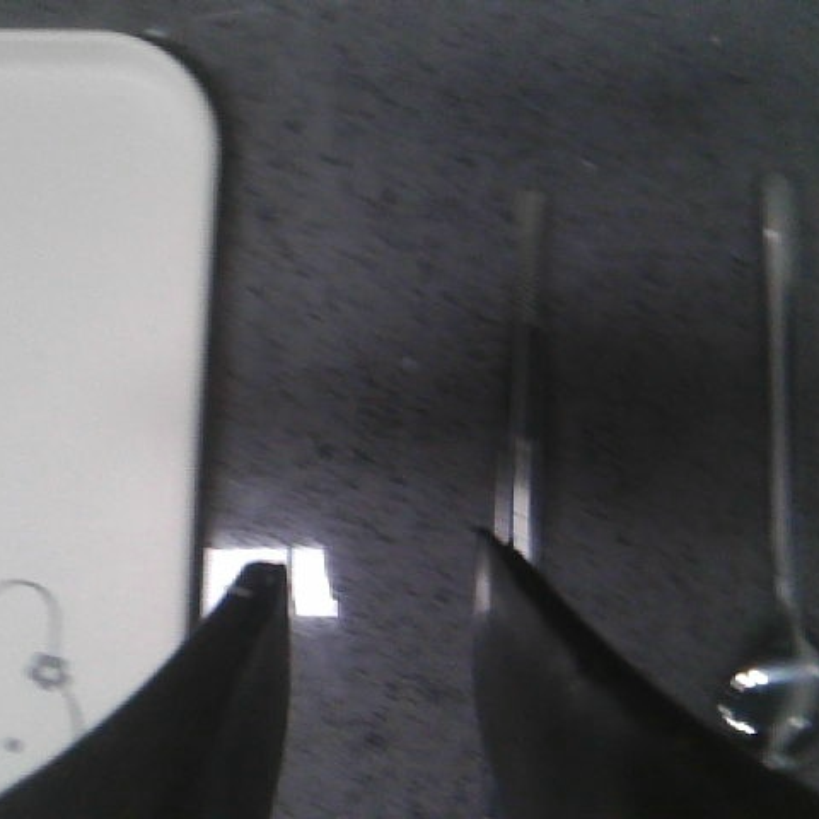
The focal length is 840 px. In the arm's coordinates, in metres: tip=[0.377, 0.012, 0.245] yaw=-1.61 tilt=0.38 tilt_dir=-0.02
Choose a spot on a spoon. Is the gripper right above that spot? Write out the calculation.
Spoon: at (782, 703)
Spot straight below the gripper: (391, 509)
Error right in the image ≈ 0.112 m
Error up in the image ≈ -0.060 m
Image right, in the arm's axes = (cos(yaw), sin(yaw)) = (cos(-1.61), sin(-1.61)) = (-0.039, -0.999)
Image up, in the arm's axes = (-sin(yaw), cos(yaw)) = (0.999, -0.039)
Move = error right × image right + error up × image up = 0.112 × (-0.039, -0.999) + (-0.060) × (0.999, -0.039) = (-0.064, -0.110) m
New position = tip + move = (0.377, 0.012) + (-0.064, -0.110) = (0.313, -0.098) m
Distance to move = √((-0.064)² + (-0.110)²) = 0.127 m
Lined up (within 0.02 m)? 0.127 ≥ 0.02, so no
